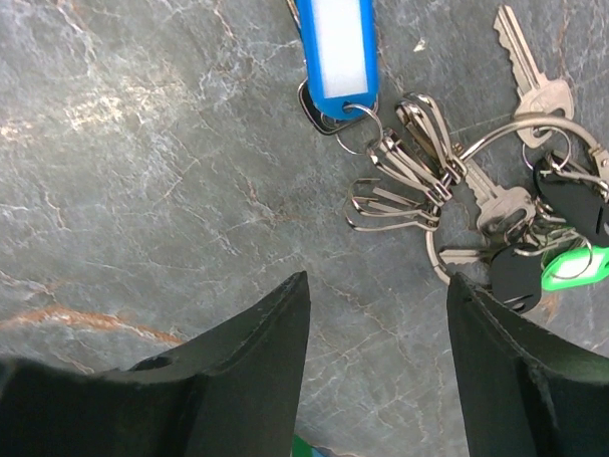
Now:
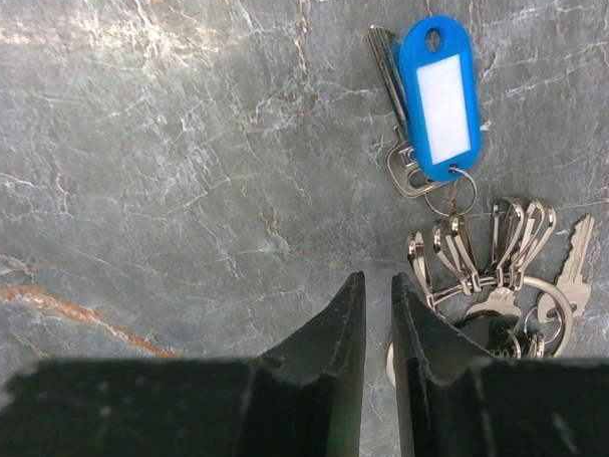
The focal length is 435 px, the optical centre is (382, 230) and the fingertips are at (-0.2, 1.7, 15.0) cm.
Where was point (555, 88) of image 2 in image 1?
out of view
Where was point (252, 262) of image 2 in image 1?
[243, 235]
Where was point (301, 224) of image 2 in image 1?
[277, 187]
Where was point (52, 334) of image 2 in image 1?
[88, 347]
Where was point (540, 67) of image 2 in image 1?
out of view
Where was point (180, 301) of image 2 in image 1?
[189, 289]
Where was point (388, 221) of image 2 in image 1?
[357, 164]
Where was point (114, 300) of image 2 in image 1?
[131, 302]
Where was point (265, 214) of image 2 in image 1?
[240, 185]
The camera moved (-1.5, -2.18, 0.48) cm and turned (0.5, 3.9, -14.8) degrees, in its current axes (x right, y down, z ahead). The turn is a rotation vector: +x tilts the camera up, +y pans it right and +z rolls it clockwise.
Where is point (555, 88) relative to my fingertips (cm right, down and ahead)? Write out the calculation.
Match in image 1: out of view, so can't triangulate
Depth ≈ 13.4 cm
Right of the camera = (x − centre x) × depth ÷ focal length = (555 − 382) × 13.4 ÷ 435 = 5.3 cm
Down from the camera = (y − centre y) × depth ÷ focal length = (88 − 230) × 13.4 ÷ 435 = -4.4 cm
From the fingertips = (right, down, depth) − fingertips = (5.3, -4.4, 13.4) − (-0.2, 1.7, 15.0) = (5.5, -6.1, -1.6) cm
If I closed now, would that point be between the fingertips? no
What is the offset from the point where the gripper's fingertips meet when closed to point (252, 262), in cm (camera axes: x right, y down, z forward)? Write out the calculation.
Match in image 1: (243, 235)
Lens distortion: small
With the camera's turn undone = (243, 235) rotated by (-0.5, -3.9, 14.8) degrees = (213, 199)
Shift in y = 199 − 262 = -63 px
Pixels from centre = 199 − 230 = -31 px
Depth = (focal length × move down − pixels from centre × move ahead) ÷ shift = (435 × (-2.18) − (-31) × 0.48) ÷ (-63) = (-948.3 − (-14.88)) ÷ (-63) = -933.42 ÷ (-63) = 14.8 cm
Right of the camera = (x − centre x) × depth ÷ focal length = (252 − 382) × 14.8 ÷ 435 = -4.4 cm
Down from the camera = (y − centre y) × depth ÷ focal length = (262 − 230) × 14.8 ÷ 435 = 1.1 cm
From the fingertips = (right, down, depth) − fingertips = (-4.4, 1.1, 14.8) − (-0.2, 1.7, 15.0) = (-4.2, -0.6, -0.2) cm
If I closed now, would that point be between the fingertips? maybe
